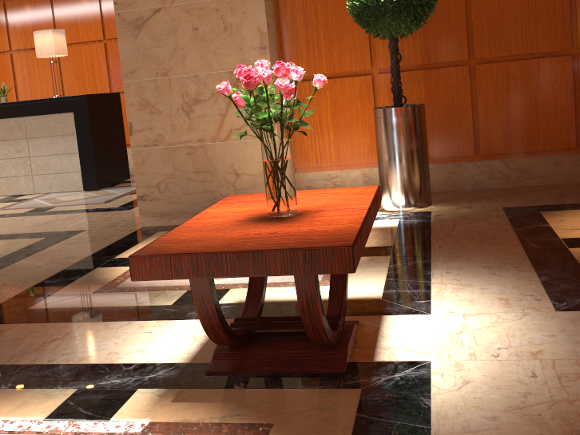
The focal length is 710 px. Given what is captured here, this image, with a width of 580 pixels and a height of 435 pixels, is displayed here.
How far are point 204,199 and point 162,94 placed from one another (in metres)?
0.97

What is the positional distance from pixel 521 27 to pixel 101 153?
16.7 feet

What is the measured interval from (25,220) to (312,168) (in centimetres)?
277

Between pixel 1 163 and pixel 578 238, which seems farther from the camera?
pixel 1 163

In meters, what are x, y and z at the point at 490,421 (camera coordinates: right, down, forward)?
(0.58, 0.59, 2.12)

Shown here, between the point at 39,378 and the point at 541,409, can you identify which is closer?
the point at 541,409

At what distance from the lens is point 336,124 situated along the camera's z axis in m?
6.11

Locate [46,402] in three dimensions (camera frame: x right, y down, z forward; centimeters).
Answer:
(-86, 65, 253)

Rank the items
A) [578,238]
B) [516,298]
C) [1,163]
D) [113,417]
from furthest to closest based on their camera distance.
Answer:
[1,163], [578,238], [516,298], [113,417]

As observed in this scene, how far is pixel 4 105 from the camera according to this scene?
839 cm

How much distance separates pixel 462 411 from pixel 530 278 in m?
1.43

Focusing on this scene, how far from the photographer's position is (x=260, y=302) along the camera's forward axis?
304 cm

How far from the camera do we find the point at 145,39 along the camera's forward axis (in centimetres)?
596

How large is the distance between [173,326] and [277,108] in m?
1.20

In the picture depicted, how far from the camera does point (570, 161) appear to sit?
5.84m

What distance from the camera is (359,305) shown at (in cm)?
327

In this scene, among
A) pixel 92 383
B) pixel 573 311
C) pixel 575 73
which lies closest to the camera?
pixel 92 383

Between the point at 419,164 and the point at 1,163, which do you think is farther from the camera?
the point at 1,163

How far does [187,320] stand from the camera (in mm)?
3288

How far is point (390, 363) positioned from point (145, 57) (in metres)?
4.21

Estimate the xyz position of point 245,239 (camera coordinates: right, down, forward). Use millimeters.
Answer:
(-147, 71, 2357)

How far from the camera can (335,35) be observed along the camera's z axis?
5.96 meters

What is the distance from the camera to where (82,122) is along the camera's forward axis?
8.24 metres
